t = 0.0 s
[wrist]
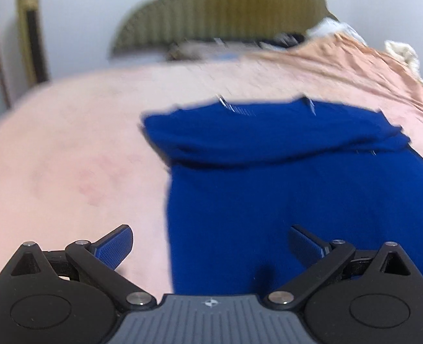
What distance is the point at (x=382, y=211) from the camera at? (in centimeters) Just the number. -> 22.4
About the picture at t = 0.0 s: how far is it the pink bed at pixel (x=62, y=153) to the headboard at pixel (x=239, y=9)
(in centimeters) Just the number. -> 160.0
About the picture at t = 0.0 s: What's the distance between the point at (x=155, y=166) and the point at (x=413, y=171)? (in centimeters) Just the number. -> 38.4
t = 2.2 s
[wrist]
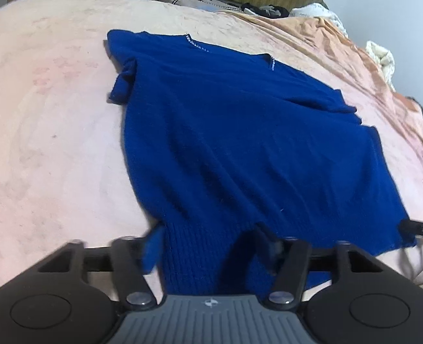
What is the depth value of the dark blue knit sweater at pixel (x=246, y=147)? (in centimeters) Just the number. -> 22.6
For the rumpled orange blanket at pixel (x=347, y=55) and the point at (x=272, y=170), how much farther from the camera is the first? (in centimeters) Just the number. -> 55.9
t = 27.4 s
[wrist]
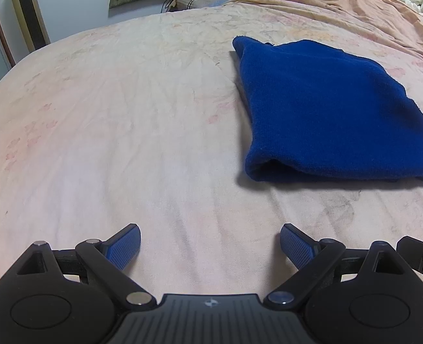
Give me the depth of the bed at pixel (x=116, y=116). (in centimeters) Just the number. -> 26.6
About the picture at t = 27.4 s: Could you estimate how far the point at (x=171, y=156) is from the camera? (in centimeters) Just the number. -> 21.4
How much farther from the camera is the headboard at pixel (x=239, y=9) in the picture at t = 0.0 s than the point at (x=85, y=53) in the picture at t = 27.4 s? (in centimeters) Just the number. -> 95.3
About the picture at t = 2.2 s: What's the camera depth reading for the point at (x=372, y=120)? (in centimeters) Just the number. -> 48.4
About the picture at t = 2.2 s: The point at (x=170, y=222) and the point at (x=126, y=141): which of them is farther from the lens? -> point at (x=126, y=141)
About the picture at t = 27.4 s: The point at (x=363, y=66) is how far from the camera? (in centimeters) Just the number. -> 24.9
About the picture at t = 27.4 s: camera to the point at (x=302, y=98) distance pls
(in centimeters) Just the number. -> 20.6
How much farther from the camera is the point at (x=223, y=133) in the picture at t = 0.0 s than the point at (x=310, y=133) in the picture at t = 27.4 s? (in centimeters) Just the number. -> 16.5
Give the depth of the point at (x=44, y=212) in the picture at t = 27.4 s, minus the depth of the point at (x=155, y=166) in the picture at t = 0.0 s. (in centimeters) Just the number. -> -11.0
